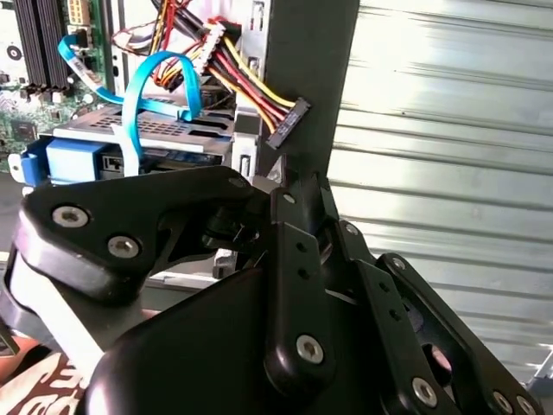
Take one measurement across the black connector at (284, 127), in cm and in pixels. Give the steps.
Real size ≈ 2.4 cm
Endpoints: (270, 146), (305, 101)
Apparent size = √((305 − 270)² + (146 − 101)²) = 57 px
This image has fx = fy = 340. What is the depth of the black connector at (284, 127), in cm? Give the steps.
Distance = focal length × real size ÷ apparent size = 340 × 2.4 ÷ 57 = 14.3 cm
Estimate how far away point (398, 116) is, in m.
0.328
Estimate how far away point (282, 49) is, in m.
0.147
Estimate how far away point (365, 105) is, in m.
0.324
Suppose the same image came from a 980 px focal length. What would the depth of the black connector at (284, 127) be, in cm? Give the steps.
Distance = focal length × real size ÷ apparent size = 980 × 2.4 ÷ 57 = 41.3 cm
